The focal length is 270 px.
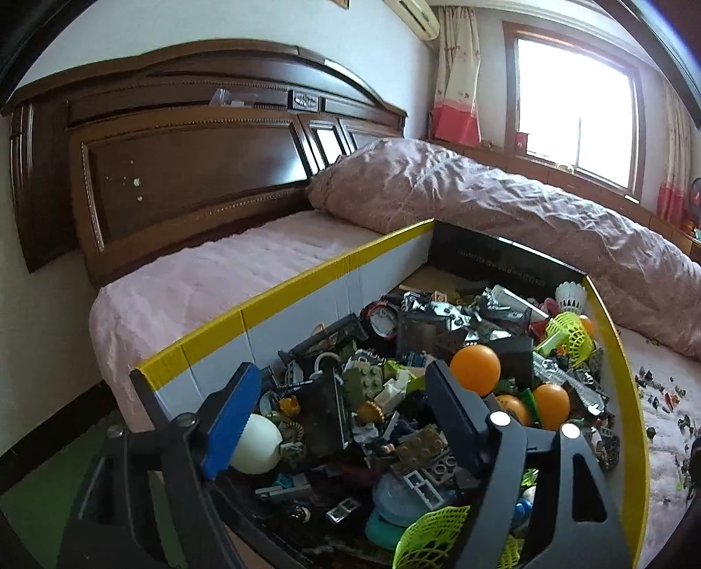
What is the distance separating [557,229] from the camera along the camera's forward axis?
44.9 centimetres

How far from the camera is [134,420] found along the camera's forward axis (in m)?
0.19

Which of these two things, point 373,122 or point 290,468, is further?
point 373,122

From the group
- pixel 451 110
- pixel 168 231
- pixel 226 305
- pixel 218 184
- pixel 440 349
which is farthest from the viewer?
pixel 451 110

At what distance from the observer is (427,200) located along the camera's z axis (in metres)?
0.58

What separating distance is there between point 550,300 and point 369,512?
357 mm

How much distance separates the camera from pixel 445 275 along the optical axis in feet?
1.52

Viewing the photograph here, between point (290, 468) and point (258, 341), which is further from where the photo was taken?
point (258, 341)

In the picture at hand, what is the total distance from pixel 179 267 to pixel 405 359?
0.42 meters

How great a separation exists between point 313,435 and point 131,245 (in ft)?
1.72

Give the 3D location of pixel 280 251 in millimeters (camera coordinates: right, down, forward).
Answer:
(-120, -82, 502)

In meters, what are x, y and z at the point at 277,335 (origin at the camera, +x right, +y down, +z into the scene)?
(-0.057, 0.036, 0.228)

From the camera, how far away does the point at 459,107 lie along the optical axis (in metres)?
1.79

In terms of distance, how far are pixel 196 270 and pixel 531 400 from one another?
486 millimetres

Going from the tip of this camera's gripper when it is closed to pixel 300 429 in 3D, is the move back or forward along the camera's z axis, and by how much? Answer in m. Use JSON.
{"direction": "forward", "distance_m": 0.020}

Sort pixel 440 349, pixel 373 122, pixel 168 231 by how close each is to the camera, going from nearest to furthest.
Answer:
pixel 440 349, pixel 168 231, pixel 373 122

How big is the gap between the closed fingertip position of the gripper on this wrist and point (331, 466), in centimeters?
6.6

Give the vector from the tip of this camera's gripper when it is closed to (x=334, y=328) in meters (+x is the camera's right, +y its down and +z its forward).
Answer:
(-0.007, -0.007, 0.084)

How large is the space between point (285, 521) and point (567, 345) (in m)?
0.28

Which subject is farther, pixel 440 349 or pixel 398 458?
pixel 440 349

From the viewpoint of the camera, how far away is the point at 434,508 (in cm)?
8.7

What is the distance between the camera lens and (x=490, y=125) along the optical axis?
190.3 cm

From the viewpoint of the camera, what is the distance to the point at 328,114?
1.00 m

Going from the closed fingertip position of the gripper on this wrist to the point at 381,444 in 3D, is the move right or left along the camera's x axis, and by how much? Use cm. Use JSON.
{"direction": "right", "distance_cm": 2.1}

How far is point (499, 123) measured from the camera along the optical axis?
6.082 feet

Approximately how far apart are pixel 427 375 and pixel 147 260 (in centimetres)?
56.6

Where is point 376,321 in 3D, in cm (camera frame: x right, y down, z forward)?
(2.9, 2.4, 23.5)
